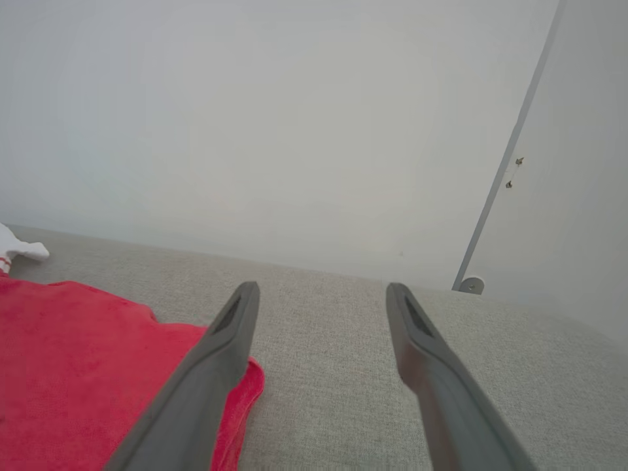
Distance of pixel (55, 25) from the lens in cm? Format: JSON Answer: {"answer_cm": 44.5}
What's the depth to the pale bare wall at (227, 131) in cm? Format: JSON Answer: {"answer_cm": 48.6}
Compare the depth of pixel (57, 316) and pixel (78, 146). Which is farther? Format: JSON Answer: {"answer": "pixel (78, 146)"}
does pixel (127, 306) exceed 40 cm in distance from the camera
Format: JSON Answer: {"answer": false}
What's the camera's distance to pixel (197, 218) in cm? Format: JSON Answer: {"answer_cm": 54.9}
Could you work out the distance between the pale bare wall at (227, 131) and pixel (55, 25) in cm? Format: JSON Answer: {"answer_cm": 26.4}
Which is closer to where the photo was taken from, pixel (517, 336) or pixel (46, 81)? Format: JSON Answer: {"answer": "pixel (517, 336)"}
